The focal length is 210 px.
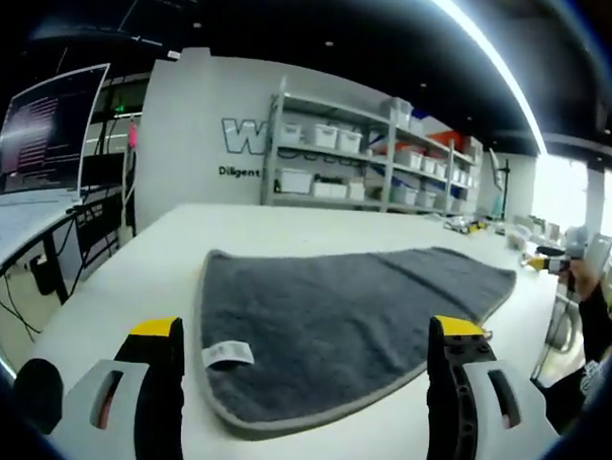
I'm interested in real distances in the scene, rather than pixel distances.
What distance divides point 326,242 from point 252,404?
1.610ft

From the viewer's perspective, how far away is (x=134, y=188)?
1992mm

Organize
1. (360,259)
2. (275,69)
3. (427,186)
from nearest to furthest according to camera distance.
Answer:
(360,259) < (275,69) < (427,186)

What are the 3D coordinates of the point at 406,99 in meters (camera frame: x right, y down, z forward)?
(1.821, -2.336, 3.051)

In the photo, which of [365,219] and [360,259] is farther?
[365,219]

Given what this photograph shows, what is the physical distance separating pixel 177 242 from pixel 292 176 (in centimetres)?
211.2

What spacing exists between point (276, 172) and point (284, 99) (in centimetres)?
87.7

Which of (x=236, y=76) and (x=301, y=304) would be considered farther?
(x=236, y=76)

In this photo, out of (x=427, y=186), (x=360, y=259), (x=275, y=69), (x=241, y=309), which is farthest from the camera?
(x=427, y=186)

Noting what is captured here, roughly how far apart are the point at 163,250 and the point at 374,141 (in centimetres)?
336.0

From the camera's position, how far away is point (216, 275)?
0.314m

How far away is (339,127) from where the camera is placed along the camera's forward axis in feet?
9.271

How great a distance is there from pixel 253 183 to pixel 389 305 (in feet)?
8.626

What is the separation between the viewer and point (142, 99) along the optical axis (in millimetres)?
1901

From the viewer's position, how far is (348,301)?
291 mm

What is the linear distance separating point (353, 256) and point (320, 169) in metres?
2.640

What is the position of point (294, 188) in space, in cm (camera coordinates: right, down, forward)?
(-13.2, -48.6, 251.8)

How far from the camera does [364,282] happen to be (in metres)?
0.357

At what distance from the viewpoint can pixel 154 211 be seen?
2.215m

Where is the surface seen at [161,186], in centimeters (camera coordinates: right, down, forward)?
(-179.9, -52.9, 219.5)

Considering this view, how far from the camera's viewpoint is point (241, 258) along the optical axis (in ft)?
1.266

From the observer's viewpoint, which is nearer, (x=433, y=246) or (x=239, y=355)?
(x=239, y=355)

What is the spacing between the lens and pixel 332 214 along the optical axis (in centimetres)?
107.8
